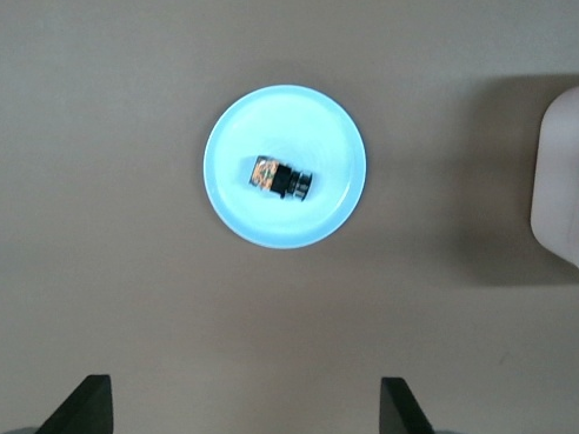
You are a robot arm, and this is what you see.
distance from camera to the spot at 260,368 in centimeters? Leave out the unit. 59.6
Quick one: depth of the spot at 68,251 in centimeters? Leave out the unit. 54.9
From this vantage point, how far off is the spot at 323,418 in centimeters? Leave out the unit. 61.7
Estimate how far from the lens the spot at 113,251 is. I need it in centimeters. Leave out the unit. 55.2
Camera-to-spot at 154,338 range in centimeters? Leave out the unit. 57.9
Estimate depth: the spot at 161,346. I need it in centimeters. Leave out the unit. 58.2
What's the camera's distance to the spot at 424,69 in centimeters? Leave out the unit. 52.9
